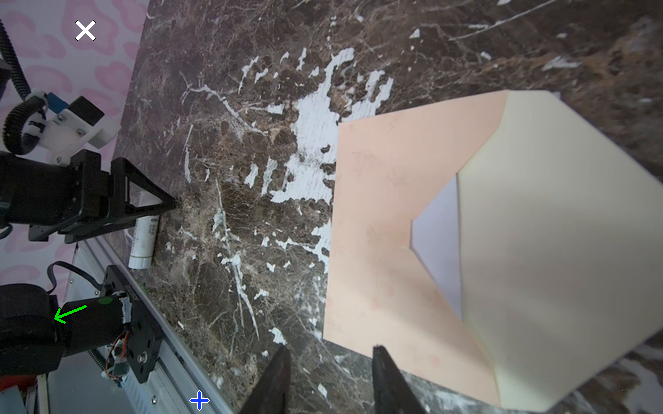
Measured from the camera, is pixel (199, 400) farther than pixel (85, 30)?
No.
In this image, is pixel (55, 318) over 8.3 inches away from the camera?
Yes.
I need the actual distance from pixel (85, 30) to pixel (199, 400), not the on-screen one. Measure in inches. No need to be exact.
25
